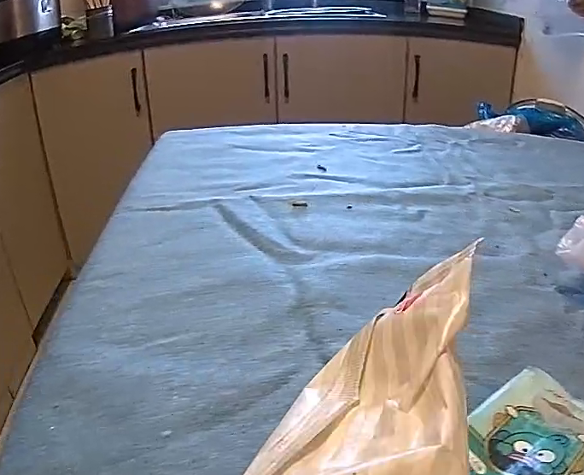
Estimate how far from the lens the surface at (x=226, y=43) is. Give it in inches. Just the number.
55.6
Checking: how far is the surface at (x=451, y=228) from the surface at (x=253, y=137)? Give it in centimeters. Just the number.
27.2
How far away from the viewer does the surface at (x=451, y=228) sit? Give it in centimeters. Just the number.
37.4
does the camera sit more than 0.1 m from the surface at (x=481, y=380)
yes
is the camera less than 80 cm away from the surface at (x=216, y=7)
no
